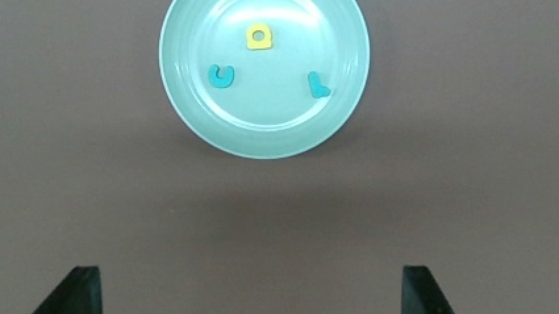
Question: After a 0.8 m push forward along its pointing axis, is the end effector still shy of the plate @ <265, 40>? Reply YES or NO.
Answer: NO

